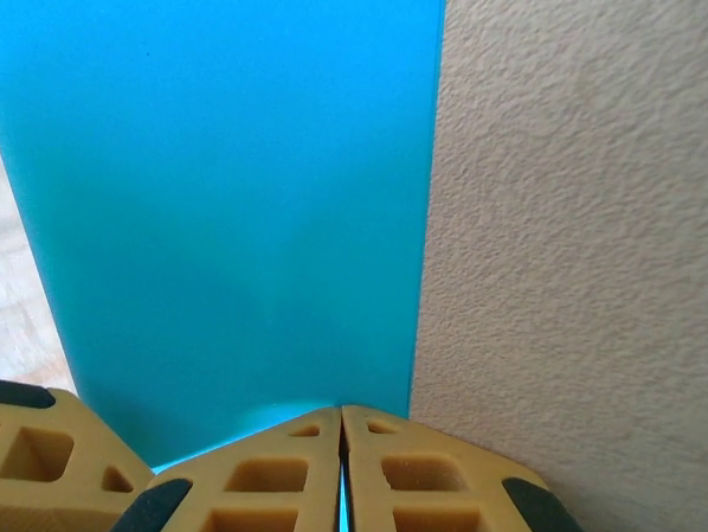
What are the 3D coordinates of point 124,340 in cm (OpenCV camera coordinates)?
(-5.5, 1.8, 11.0)

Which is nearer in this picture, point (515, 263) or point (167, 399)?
point (515, 263)

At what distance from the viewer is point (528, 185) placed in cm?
5.3

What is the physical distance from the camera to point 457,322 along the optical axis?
0.07 metres

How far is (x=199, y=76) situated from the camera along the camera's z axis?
0.08 m

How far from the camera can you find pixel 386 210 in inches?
2.64

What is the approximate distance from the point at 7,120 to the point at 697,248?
11.9 cm

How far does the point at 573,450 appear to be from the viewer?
0.201 ft

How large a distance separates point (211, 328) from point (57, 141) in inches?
1.96

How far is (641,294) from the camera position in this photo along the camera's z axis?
49 mm

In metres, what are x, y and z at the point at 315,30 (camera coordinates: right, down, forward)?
(-0.005, -0.032, 0.063)

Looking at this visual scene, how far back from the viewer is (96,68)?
0.08m

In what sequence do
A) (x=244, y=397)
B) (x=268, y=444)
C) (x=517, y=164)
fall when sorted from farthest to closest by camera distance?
(x=244, y=397), (x=268, y=444), (x=517, y=164)

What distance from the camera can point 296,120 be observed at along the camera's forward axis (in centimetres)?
7.0

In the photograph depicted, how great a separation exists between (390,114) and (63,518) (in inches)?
3.24

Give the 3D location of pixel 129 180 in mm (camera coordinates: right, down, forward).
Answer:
(-45, -17, 92)

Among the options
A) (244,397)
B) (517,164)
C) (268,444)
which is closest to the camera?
(517,164)

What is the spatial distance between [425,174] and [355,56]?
18 millimetres

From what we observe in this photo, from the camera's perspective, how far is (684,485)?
53 mm

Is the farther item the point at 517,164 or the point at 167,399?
the point at 167,399

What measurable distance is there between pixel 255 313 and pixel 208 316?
13 mm

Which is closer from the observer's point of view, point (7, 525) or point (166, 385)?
point (7, 525)
